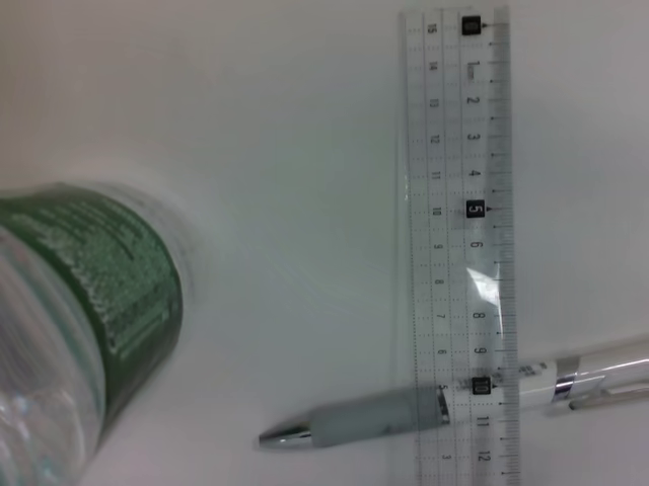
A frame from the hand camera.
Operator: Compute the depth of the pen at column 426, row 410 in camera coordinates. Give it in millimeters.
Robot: approx. 184 millimeters
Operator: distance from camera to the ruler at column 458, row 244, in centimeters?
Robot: approx. 17.8 centimeters
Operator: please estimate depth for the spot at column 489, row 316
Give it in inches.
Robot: approx. 7.1 inches
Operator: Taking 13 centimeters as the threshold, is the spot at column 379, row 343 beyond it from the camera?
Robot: yes
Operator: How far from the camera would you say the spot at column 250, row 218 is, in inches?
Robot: approx. 7.0 inches
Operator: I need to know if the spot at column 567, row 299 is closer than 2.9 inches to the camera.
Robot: no
